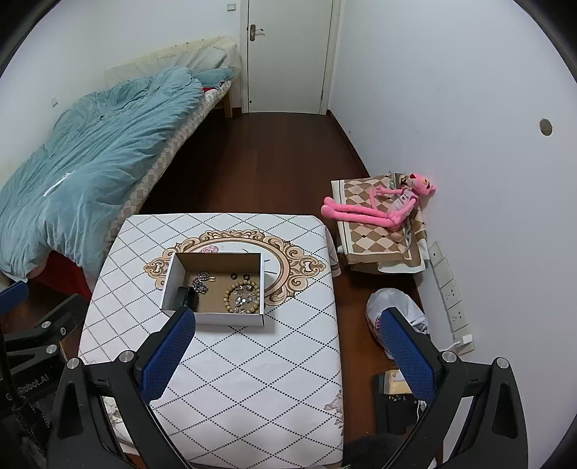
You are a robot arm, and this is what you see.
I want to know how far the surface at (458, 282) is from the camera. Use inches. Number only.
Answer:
23.3
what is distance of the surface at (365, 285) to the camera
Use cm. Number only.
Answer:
94.4
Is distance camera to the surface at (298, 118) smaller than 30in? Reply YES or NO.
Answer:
NO
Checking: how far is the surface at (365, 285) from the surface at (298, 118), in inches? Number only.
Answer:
74.8
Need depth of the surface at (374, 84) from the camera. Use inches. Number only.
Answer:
41.6
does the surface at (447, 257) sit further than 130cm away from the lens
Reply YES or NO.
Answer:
NO
